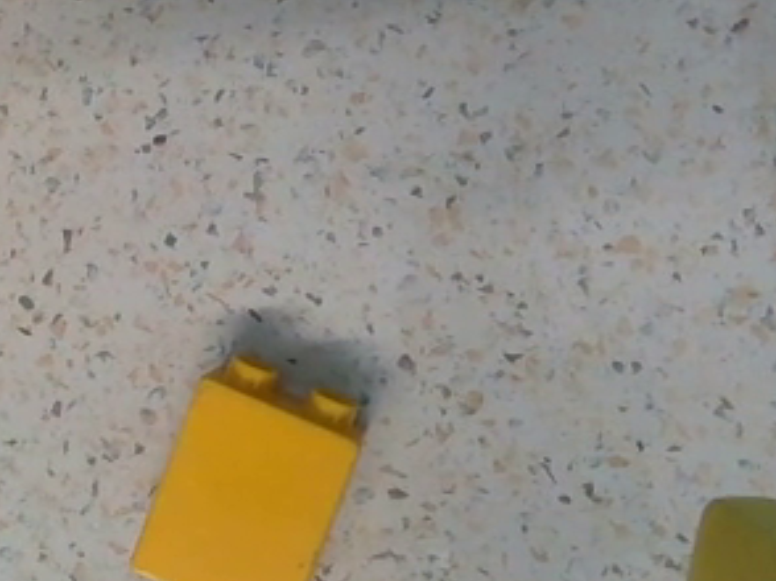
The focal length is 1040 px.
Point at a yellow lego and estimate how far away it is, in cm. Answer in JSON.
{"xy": [246, 505], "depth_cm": 18.6}
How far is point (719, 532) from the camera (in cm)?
8.9
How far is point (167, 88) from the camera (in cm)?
21.0
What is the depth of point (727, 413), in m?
0.185
